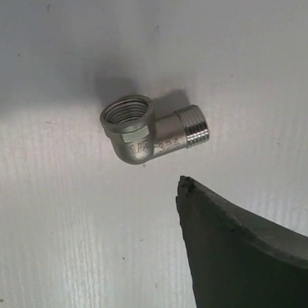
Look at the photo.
What's the distance from my viewpoint to the small silver elbow fitting at (148, 130)? Use a full sentence.
The small silver elbow fitting at (148, 130) appears at a camera distance of 168 mm.
Which one is closer to the lens, pixel (228, 302) or pixel (277, 201), in this image? Use a full sentence.
Looking at pixel (228, 302) and pixel (277, 201), what sits nearer the lens is pixel (228, 302).
Let me check the distance from pixel (228, 302) to the small silver elbow fitting at (148, 130). Use a full sentence.
The vector from pixel (228, 302) to the small silver elbow fitting at (148, 130) has a length of 88 mm.
How far off is pixel (208, 306) from whoever took this picture? Tell me briefly.
Looking through the camera, pixel (208, 306) is about 116 mm away.
Does pixel (232, 221) or pixel (261, 205) sit farther from the camera? Use a full sentence.
Between pixel (232, 221) and pixel (261, 205), the more distant from the lens is pixel (261, 205).
Depth to pixel (56, 251), please. Tell me briefly.
The distance between the lens and pixel (56, 251) is 212 mm.
Estimate how far from the lens pixel (82, 170) is. Tell me briefly.
The camera sees pixel (82, 170) at a depth of 191 mm.
how far is pixel (208, 306) from pixel (56, 251) in real life
Tell me briefly.
Pixel (56, 251) and pixel (208, 306) sit about 123 mm from each other.
